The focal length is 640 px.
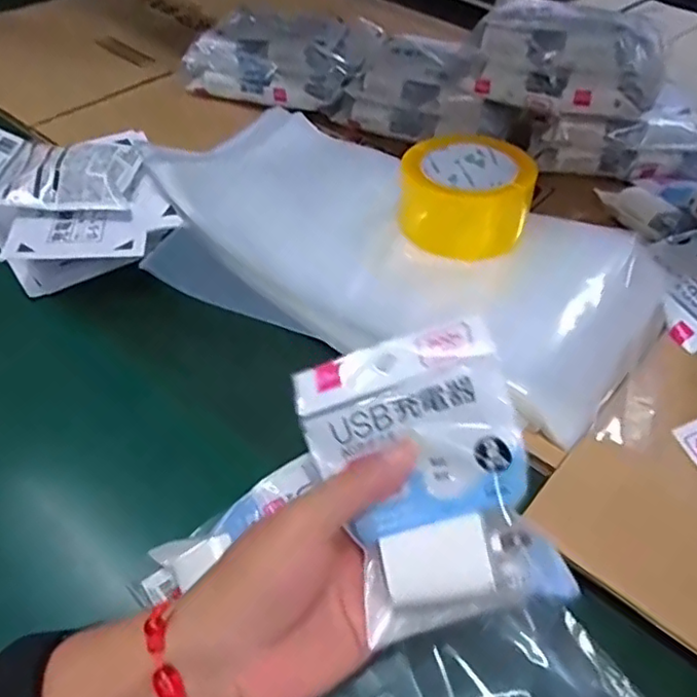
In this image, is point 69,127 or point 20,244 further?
point 69,127

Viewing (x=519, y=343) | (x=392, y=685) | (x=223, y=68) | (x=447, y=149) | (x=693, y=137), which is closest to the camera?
(x=392, y=685)

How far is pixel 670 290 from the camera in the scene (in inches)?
20.59

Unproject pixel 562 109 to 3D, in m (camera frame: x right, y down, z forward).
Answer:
(0.200, -0.223, 0.598)

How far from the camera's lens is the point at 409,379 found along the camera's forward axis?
0.951 feet

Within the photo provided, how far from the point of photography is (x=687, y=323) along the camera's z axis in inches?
20.19

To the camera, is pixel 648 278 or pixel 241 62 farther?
pixel 241 62

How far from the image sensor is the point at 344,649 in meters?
0.280

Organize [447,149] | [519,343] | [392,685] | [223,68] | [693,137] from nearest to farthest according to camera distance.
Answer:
1. [392,685]
2. [519,343]
3. [447,149]
4. [693,137]
5. [223,68]

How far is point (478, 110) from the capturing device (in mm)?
648

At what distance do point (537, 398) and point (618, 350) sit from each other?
8.1cm

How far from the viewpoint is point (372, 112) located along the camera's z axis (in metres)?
0.669

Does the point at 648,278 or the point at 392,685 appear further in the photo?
the point at 648,278

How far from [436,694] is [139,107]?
28.39 inches

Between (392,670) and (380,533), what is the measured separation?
0.352 ft

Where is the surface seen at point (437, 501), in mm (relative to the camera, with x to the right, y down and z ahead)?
(38, 65, 275)

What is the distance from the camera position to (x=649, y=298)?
0.513m

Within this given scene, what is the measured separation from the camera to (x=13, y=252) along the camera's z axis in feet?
1.605

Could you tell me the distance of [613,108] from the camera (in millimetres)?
584

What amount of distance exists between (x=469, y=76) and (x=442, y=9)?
36.6 cm

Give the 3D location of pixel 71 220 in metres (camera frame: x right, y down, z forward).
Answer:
(-0.222, -0.102, 0.513)

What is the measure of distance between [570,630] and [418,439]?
0.163m

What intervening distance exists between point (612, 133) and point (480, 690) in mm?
512
